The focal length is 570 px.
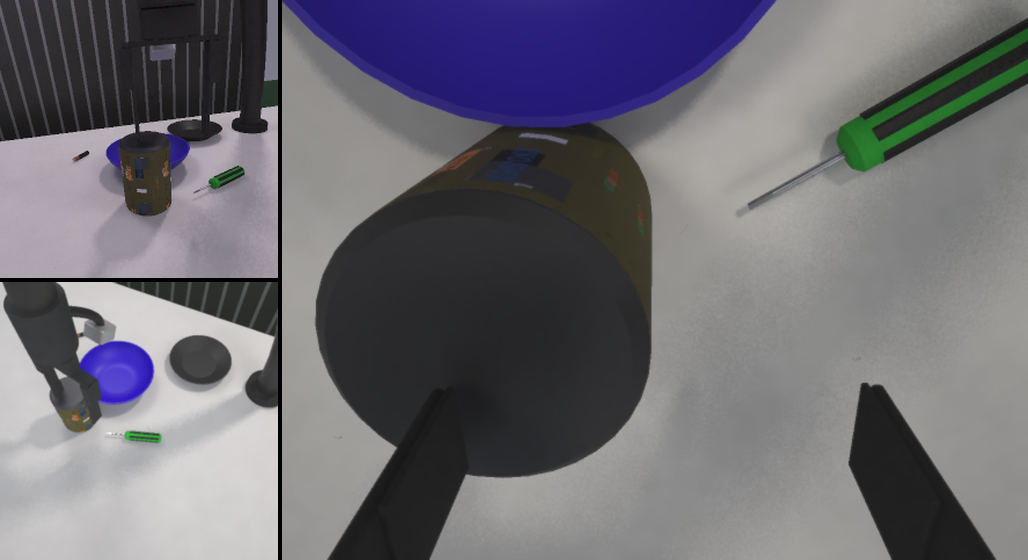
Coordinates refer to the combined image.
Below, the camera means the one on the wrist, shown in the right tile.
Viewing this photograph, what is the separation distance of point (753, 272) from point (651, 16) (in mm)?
106

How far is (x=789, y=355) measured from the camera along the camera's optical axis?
0.825ft

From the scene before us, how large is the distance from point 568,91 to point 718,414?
16.1 centimetres

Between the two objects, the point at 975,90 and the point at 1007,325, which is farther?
the point at 1007,325

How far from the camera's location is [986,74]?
0.606 ft

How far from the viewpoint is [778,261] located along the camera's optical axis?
0.764 feet

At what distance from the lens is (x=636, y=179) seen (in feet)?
0.624

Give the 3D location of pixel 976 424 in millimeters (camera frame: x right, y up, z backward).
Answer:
(152, -68, -268)

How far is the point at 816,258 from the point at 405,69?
164 millimetres

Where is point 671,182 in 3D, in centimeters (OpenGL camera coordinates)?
(0.7, 3.8, -21.9)

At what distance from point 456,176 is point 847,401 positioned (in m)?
0.208

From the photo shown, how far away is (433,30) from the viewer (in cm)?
17.8

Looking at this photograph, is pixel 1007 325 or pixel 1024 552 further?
pixel 1024 552

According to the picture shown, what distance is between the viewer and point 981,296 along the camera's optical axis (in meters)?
0.240

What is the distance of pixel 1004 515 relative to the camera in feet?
0.958

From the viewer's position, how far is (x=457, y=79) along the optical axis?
0.572 ft

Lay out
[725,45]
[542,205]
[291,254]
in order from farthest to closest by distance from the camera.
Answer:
[291,254]
[725,45]
[542,205]
